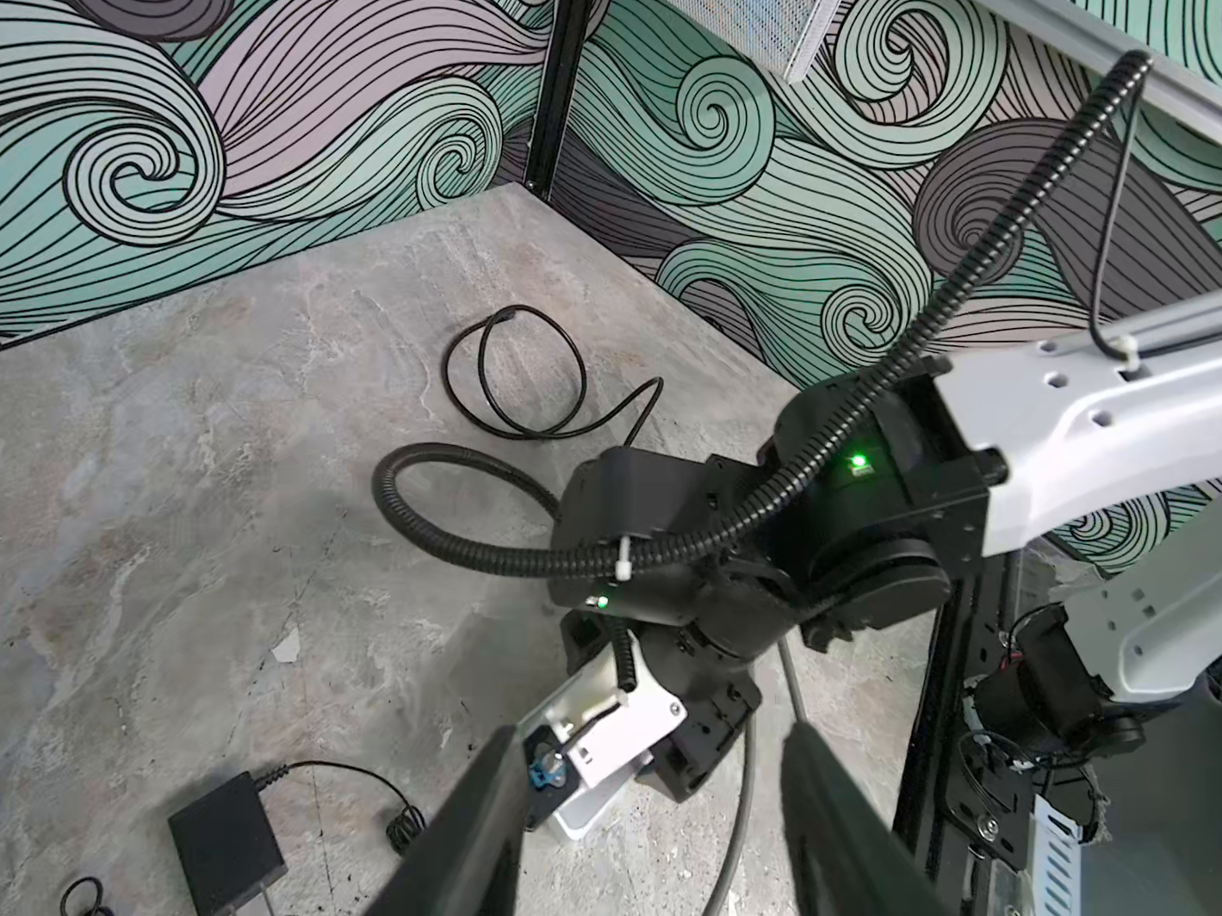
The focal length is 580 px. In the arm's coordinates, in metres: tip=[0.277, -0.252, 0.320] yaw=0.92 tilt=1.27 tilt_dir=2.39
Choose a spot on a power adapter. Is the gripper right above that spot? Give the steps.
Power adapter: at (231, 857)
Spot straight below the gripper: below the picture
Gap right in the picture ≈ -0.119 m
Gap up in the picture ≈ 0.029 m
Picture right, in the arm's axes = (cos(yaw), sin(yaw)) = (cos(0.92), sin(0.92)) = (0.606, 0.796)
Picture up, in the arm's axes = (-sin(yaw), cos(yaw)) = (-0.796, 0.606)
Move = gap right × picture right + gap up × picture up = -0.119 × (0.606, 0.796) + 0.029 × (-0.796, 0.606) = (-0.095, -0.077) m
Target = tip + move = (0.277, -0.252) + (-0.095, -0.077) = (0.182, -0.329) m
Distance to move = √((-0.095)² + (-0.077)²) = 0.122 m
Lined up (within 0.02 m)? 0.122 ≥ 0.02, so no
